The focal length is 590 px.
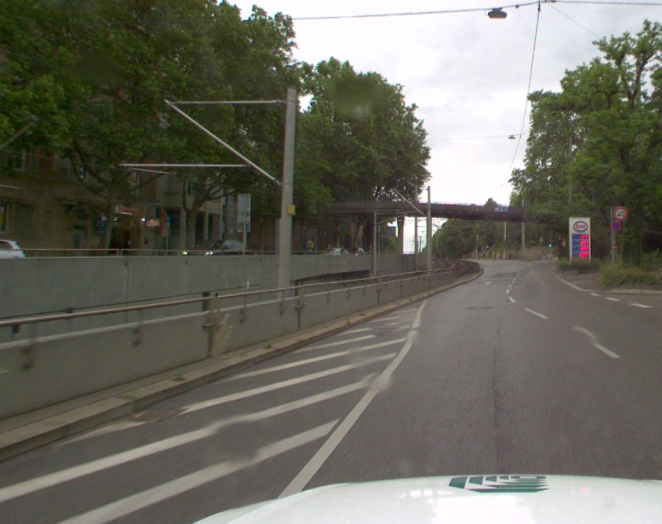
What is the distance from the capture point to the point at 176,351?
8.78 metres

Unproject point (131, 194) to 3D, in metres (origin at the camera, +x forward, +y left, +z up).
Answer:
(42.86, 12.01, 4.30)

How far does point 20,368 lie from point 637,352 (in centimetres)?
747

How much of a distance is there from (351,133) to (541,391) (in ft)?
211

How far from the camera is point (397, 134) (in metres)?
74.1

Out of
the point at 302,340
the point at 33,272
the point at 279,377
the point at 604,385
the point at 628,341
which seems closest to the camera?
the point at 604,385

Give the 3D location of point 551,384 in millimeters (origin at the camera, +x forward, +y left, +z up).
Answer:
(6603, -2586, -1434)

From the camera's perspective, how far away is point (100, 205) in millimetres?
47254

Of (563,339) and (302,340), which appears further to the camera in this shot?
(302,340)

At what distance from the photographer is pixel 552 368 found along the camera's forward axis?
293 inches

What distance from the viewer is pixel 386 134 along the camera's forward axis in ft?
241

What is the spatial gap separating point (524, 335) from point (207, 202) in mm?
51841

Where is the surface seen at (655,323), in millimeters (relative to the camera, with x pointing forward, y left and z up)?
(11229, -6780, -1307)

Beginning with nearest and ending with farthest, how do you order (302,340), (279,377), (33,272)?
(279,377)
(302,340)
(33,272)

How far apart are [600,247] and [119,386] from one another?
1924 inches

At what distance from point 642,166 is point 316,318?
18.1 metres

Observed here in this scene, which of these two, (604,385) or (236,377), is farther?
(236,377)

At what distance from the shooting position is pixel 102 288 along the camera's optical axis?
68.4 feet

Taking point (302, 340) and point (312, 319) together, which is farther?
point (312, 319)

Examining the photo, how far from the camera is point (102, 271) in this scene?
68.1ft

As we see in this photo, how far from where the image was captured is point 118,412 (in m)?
6.73

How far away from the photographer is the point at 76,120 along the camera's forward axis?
3413 centimetres

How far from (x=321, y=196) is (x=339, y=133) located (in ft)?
50.9
